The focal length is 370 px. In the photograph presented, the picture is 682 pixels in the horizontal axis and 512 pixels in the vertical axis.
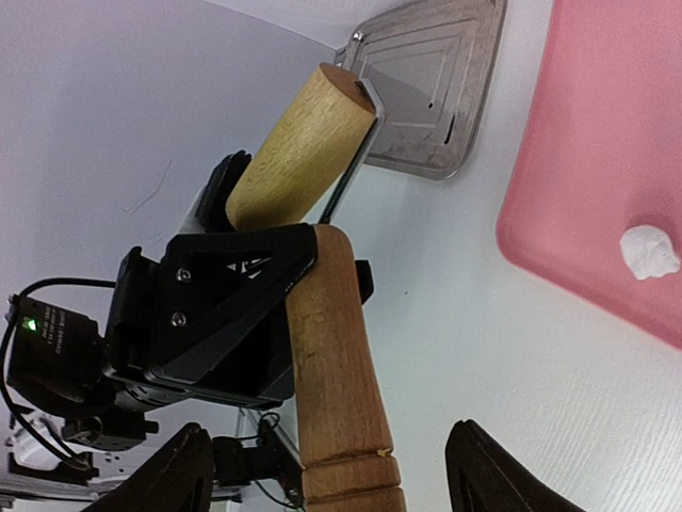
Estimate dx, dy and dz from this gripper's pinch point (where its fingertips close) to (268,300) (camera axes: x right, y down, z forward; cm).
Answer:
(-2.5, -3.6, 3.5)

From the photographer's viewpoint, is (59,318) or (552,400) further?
(552,400)

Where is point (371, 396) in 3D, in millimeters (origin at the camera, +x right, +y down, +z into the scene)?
(11, 41, 103)

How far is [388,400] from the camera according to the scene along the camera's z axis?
0.417 meters

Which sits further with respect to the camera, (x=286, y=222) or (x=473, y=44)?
(x=473, y=44)

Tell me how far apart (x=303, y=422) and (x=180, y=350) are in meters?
0.060

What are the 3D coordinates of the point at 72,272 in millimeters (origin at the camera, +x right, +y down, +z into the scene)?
(-460, 28, 537)

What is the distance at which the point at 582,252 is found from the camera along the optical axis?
9.71 inches

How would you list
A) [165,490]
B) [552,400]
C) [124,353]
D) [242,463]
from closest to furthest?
[165,490] → [124,353] → [552,400] → [242,463]

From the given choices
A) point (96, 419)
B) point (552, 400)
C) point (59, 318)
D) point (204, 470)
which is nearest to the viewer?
point (204, 470)

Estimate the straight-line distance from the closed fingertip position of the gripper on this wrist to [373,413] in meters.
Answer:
0.013

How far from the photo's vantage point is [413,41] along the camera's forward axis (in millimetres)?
457

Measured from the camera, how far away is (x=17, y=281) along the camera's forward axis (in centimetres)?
48.3

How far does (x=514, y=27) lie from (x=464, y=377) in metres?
0.376

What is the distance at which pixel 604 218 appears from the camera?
0.759 feet

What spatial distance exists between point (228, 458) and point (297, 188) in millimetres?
532

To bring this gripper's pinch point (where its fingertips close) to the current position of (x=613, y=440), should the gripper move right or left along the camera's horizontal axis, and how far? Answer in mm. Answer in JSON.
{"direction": "right", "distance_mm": 207}

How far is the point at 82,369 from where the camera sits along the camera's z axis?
0.559 feet

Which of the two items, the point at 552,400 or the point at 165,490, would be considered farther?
the point at 552,400

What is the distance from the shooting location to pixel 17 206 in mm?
464

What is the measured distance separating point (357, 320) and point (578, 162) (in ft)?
0.848

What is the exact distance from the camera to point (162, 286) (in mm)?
151

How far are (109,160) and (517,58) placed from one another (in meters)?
0.623

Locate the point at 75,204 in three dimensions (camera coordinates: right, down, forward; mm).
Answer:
(-444, -90, 521)

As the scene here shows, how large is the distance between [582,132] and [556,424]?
243 mm

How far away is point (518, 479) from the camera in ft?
0.193

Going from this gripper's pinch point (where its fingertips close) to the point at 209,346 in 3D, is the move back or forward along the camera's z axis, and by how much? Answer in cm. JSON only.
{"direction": "forward", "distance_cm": 3.9}
